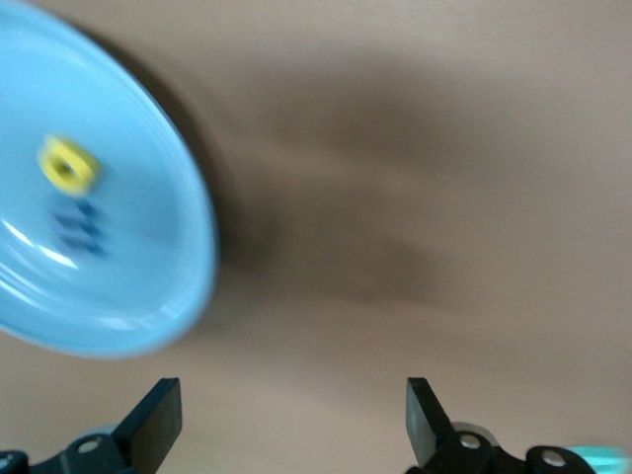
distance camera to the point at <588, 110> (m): 0.169
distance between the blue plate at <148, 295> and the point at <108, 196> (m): 0.065
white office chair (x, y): No white office chair in this image.
